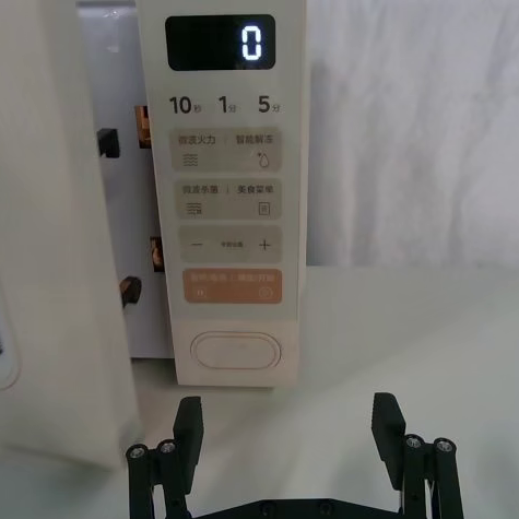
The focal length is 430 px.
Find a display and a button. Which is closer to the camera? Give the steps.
Display: pixel (219, 44), depth ≈ 20.7 cm
Button: pixel (234, 353), depth ≈ 27.6 cm
Comparison: 20.7 < 27.6
Answer: display
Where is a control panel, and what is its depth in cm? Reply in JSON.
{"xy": [223, 164], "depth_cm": 22.9}
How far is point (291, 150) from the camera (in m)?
0.225
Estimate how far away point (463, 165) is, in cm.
53.4
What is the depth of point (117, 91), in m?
0.218
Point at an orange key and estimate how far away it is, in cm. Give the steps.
Pixel: (232, 286)
Opposite edges: (184, 286), (282, 286)
Size in the image = 282 - 184 = 98 px
Actual size ≈ 5.9 cm
Depth = focal length × actual size / size in the image = 430 × 5.9 / 98 = 25.9 cm
